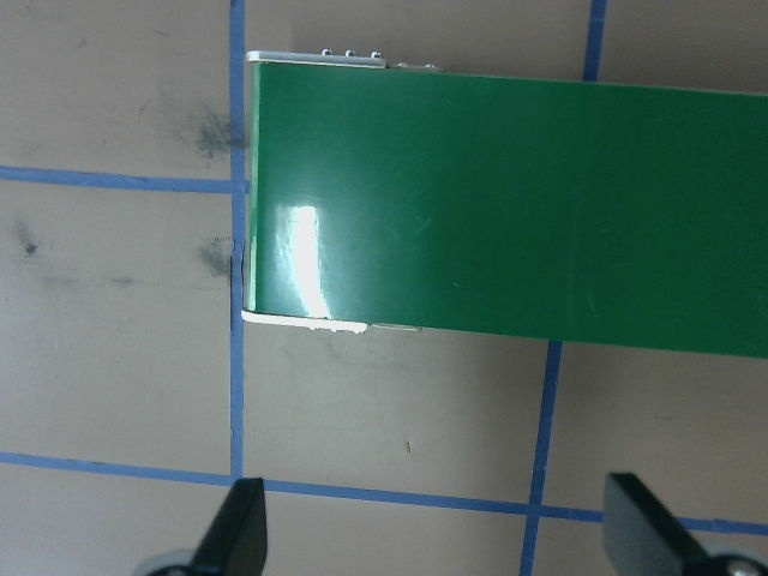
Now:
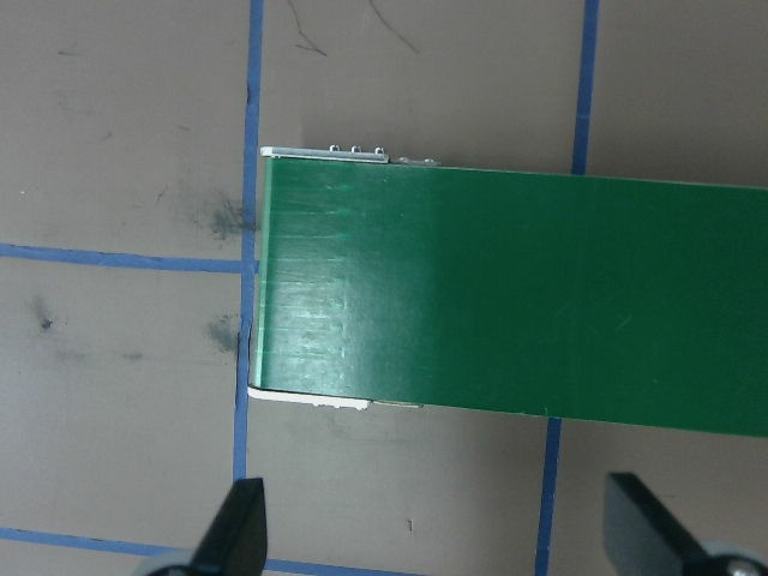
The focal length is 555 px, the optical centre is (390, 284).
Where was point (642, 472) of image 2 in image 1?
[642, 394]
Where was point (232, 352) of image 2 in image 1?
[224, 276]
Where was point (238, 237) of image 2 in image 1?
[226, 154]
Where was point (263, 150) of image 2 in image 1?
[249, 55]
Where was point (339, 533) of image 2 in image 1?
[337, 455]
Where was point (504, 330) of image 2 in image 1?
[507, 250]
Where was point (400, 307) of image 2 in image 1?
[398, 227]
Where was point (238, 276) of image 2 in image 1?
[228, 197]
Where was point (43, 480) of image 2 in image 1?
[40, 406]
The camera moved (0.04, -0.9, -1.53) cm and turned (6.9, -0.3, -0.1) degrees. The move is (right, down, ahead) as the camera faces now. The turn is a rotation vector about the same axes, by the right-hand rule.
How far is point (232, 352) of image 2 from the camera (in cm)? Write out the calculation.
In image 1: (224, 276)
Lens distortion: small
Corrected for the turn = (224, 276) rotated by (-6.9, 0.3, 0.1) degrees = (226, 343)
Disparity in y = 343 - 352 = -9 px, too small to triangulate
Estimated depth: about 43.4 cm
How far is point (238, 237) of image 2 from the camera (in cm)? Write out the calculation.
In image 1: (226, 154)
Lens distortion: small
Corrected for the turn = (226, 154) rotated by (-6.9, 0.3, 0.1) degrees = (233, 223)
Disparity in y = 223 - 237 = -14 px
Pixels from centre = 223 - 284 = -61 px
Depth = (focal length * move down - pixels from centre * move ahead) / disparity = (555 * (-0.9) - (-61) * (-1.53)) / (-14) = (-499.5 - 93.33) / (-14) = -592.83 / (-14) = 42.3 cm
